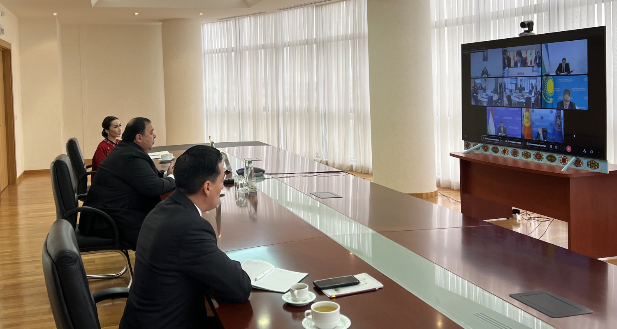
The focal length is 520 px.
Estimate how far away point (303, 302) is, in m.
1.700
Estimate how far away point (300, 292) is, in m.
1.694
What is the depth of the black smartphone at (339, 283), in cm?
182.4
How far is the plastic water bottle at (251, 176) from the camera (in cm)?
352.7
